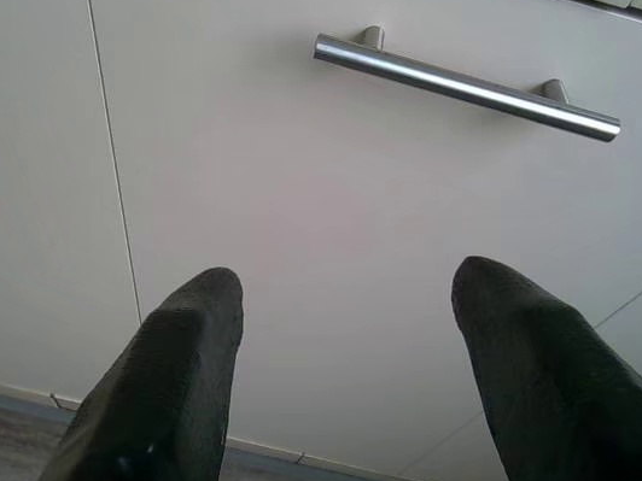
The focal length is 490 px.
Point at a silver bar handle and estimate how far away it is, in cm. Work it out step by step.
Location: (550, 109)
Endpoints: (319, 34), (619, 121)
Size in the image = √((619 - 319)² + (121 - 34)²) = 312 px
True size ≈ 14.4 cm
Depth = focal length · true size / size in the image = 490 · 14.4 / 312 = 22.6 cm
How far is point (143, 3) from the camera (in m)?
0.246
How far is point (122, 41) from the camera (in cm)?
26.5
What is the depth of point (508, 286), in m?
0.084
